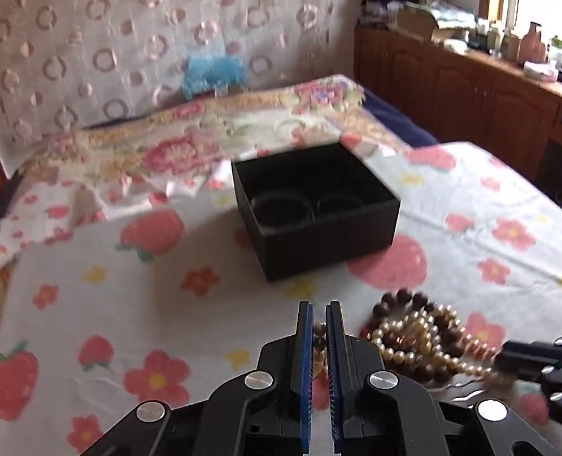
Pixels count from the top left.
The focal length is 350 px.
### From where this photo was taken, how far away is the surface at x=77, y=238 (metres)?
0.370 m

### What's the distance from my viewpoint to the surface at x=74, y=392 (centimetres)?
22.3 cm

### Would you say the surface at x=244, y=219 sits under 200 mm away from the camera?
No

